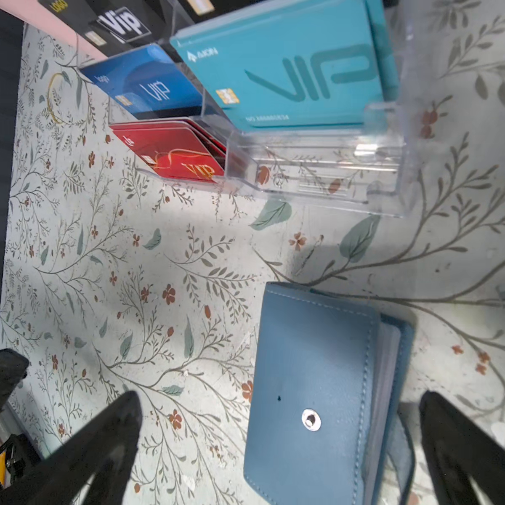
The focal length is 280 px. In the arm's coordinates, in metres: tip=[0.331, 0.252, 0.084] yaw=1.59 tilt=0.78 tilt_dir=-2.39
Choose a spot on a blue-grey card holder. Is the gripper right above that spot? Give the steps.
Blue-grey card holder: at (314, 365)
Spot straight below the gripper: (323, 375)
Offset right in the picture ≈ -0.004 m
Offset up in the picture ≈ 0.003 m
Picture right, in the arm's axes = (cos(yaw), sin(yaw)) = (cos(1.59), sin(1.59)) = (-0.019, 1.000)
Picture up, in the arm's axes = (-sin(yaw), cos(yaw)) = (-1.000, -0.019)
Move = offset right × picture right + offset up × picture up = -0.004 × (-0.019, 1.000) + 0.003 × (-1.000, -0.019) = (-0.003, -0.004) m
New position = tip + move = (0.331, 0.252) + (-0.003, -0.004) = (0.328, 0.248) m
Length of the move = √((-0.003)² + (-0.004)²) = 0.005 m
Lined up (within 0.02 m)? 0.005 < 0.02, so yes
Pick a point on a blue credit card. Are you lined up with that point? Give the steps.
Blue credit card: at (141, 78)
Spot straight below the gripper: (323, 375)
Offset right in the picture ≈ -0.096 m
Offset up in the picture ≈ 0.146 m
Picture right, in the arm's axes = (cos(yaw), sin(yaw)) = (cos(1.59), sin(1.59)) = (-0.019, 1.000)
Picture up, in the arm's axes = (-sin(yaw), cos(yaw)) = (-1.000, -0.019)
Move = offset right × picture right + offset up × picture up = -0.096 × (-0.019, 1.000) + 0.146 × (-1.000, -0.019) = (-0.144, -0.099) m
New position = tip + move = (0.331, 0.252) + (-0.144, -0.099) = (0.187, 0.153) m
Length of the move = √((-0.144)² + (-0.099)²) = 0.175 m
Lined up (within 0.02 m)? 0.175 ≥ 0.02, so no
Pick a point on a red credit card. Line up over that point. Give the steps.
Red credit card: at (168, 146)
Spot straight below the gripper: (323, 375)
Offset right in the picture ≈ -0.104 m
Offset up in the picture ≈ 0.118 m
Picture right, in the arm's axes = (cos(yaw), sin(yaw)) = (cos(1.59), sin(1.59)) = (-0.019, 1.000)
Picture up, in the arm's axes = (-sin(yaw), cos(yaw)) = (-1.000, -0.019)
Move = offset right × picture right + offset up × picture up = -0.104 × (-0.019, 1.000) + 0.118 × (-1.000, -0.019) = (-0.116, -0.106) m
New position = tip + move = (0.331, 0.252) + (-0.116, -0.106) = (0.215, 0.146) m
Length of the move = √((-0.116)² + (-0.106)²) = 0.157 m
Already lined up (within 0.02 m)? 0.157 ≥ 0.02, so no
